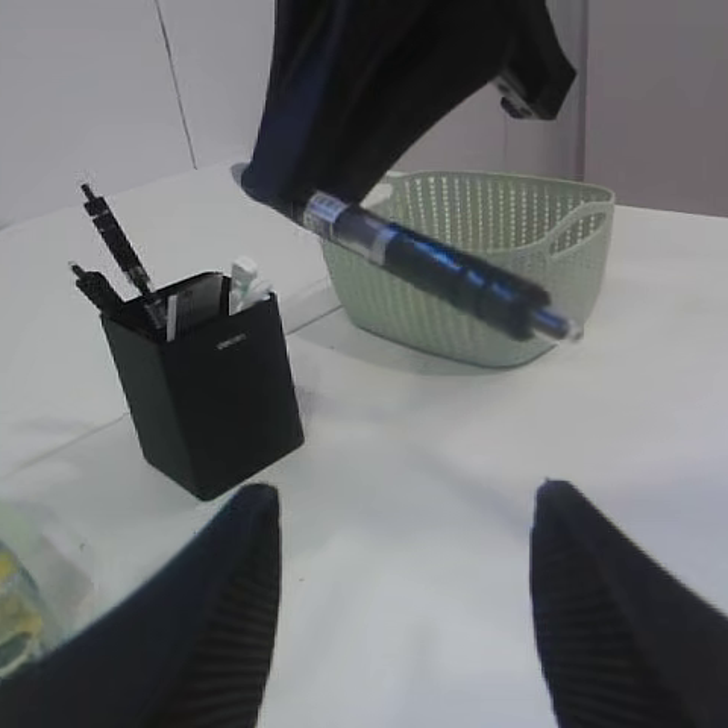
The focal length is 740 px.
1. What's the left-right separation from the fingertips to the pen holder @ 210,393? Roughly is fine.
It's 10 cm left.
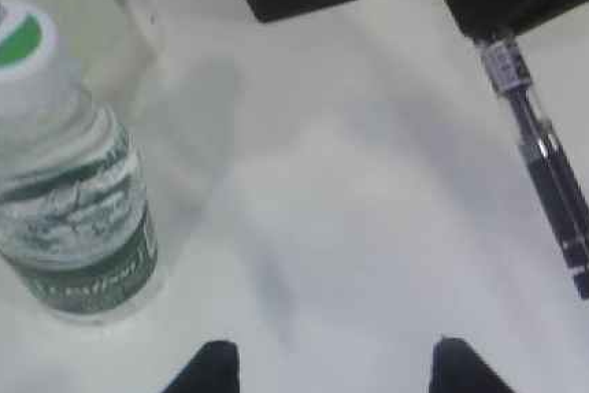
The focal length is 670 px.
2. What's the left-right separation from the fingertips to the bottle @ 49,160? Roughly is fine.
It's 9 cm left.
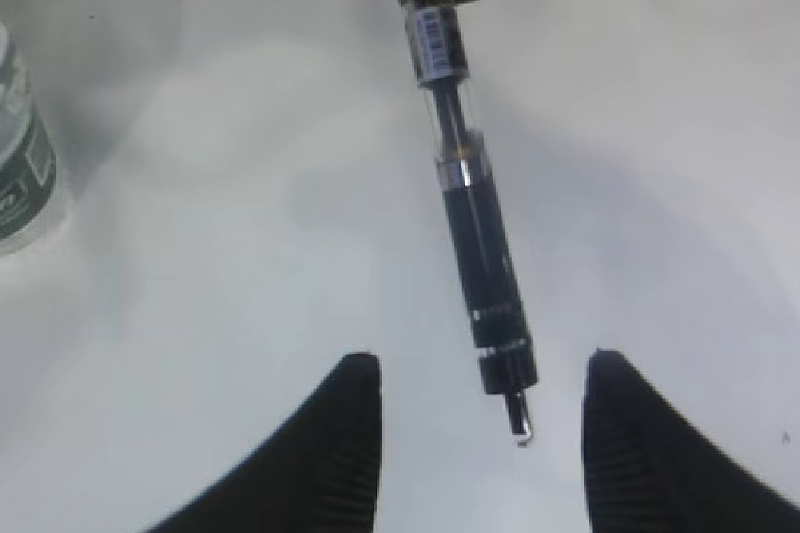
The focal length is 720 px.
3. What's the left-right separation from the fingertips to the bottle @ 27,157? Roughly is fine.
It's 16 cm left.
